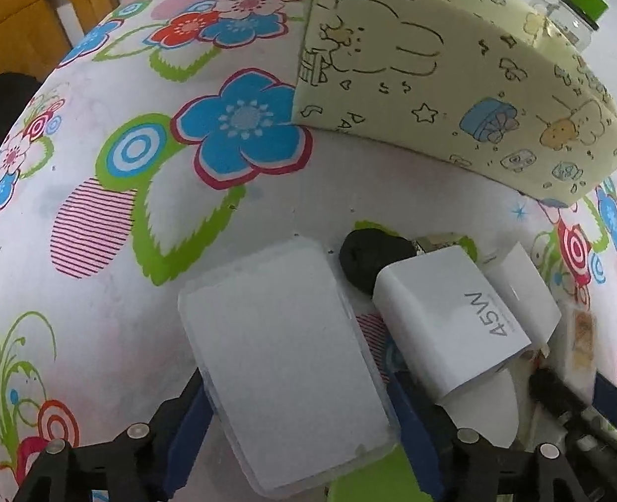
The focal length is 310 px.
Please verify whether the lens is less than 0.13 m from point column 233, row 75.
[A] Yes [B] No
[B]

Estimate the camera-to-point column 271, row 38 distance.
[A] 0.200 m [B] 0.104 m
[A]

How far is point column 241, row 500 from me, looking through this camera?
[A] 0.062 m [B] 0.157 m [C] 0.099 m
[C]

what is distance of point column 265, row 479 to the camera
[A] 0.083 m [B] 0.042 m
[A]

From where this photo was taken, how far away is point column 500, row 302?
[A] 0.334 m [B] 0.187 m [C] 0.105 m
[C]

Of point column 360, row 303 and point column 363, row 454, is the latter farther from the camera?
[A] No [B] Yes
[A]

